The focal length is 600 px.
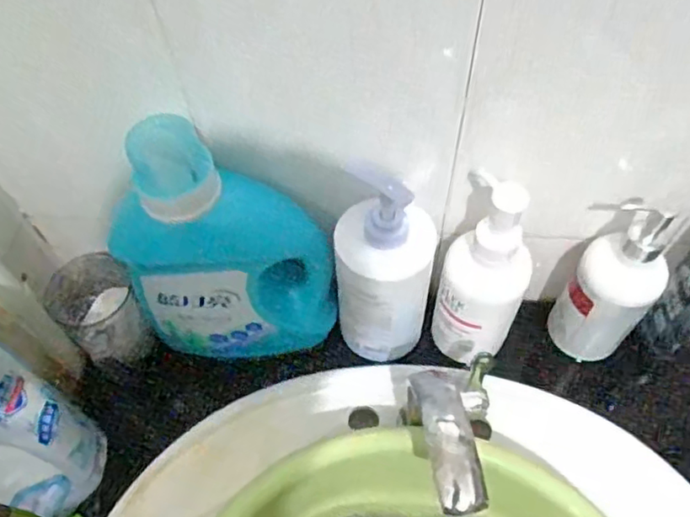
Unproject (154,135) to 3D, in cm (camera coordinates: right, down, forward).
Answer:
(-12.9, -8.4, 40.4)

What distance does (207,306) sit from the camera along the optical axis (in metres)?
0.517

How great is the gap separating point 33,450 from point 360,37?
40.3 centimetres

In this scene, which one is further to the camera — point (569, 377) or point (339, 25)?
point (569, 377)

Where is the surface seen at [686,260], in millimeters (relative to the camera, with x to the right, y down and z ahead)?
(295, 2, 520)

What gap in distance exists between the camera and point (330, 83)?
46.8 cm

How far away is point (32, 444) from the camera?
447 millimetres

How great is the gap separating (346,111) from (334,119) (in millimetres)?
12

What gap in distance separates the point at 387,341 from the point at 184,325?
0.190m

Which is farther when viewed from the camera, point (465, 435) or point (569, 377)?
point (569, 377)

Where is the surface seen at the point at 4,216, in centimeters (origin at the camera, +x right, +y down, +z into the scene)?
(-32.2, -4.0, 56.1)

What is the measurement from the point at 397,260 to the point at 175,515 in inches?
11.70

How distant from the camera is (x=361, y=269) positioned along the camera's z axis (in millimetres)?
467

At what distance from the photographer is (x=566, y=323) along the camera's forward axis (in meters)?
0.561

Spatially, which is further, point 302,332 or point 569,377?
point 569,377

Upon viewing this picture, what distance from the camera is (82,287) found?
0.587 metres

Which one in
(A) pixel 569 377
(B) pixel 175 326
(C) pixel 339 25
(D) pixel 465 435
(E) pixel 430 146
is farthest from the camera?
(A) pixel 569 377

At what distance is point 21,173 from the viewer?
557 mm

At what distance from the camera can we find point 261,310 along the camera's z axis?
0.544m

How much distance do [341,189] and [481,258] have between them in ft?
0.418

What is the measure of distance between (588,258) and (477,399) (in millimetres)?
153

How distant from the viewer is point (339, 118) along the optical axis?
1.573 ft

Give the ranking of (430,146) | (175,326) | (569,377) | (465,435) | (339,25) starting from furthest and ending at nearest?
(569,377) → (175,326) → (430,146) → (339,25) → (465,435)
